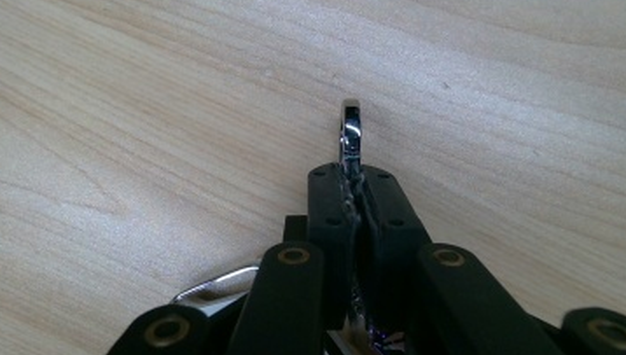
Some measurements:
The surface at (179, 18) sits twelve centimetres from the camera.
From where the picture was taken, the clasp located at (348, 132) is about nine centimetres away.
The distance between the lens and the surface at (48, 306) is eleven centimetres.
